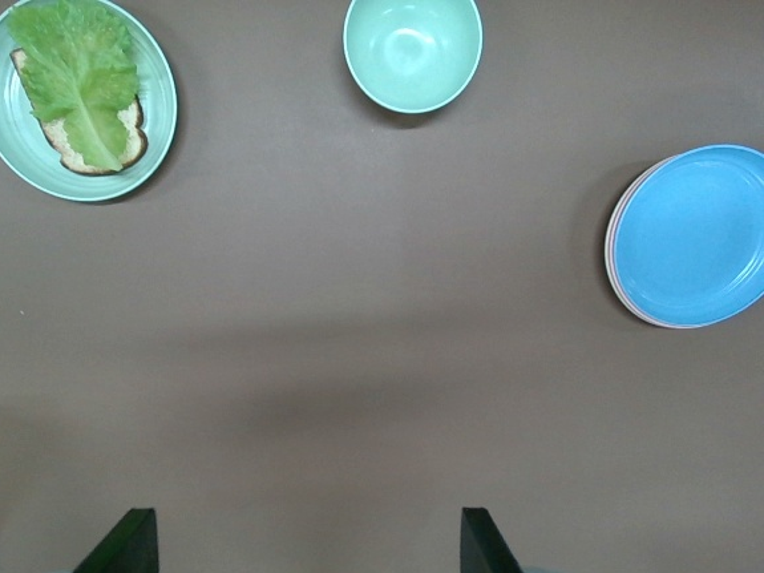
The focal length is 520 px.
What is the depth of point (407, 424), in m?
0.628
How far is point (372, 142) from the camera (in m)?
0.560
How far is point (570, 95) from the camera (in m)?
0.556
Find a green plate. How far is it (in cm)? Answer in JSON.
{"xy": [15, 133], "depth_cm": 53.4}
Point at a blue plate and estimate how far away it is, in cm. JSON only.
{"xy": [686, 251], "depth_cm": 58.8}
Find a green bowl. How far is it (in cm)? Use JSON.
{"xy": [411, 52], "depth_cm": 53.0}
